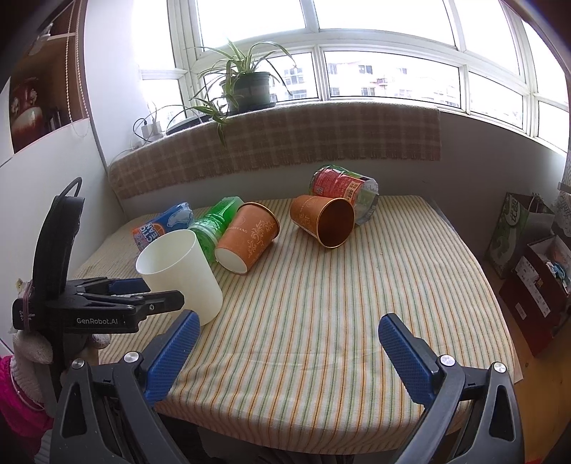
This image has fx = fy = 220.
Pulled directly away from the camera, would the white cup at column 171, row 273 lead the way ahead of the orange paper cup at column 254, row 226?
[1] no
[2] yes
[1]
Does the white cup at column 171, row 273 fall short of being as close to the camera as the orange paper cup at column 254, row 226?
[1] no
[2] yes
[1]
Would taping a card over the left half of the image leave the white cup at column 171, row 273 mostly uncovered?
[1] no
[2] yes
[1]
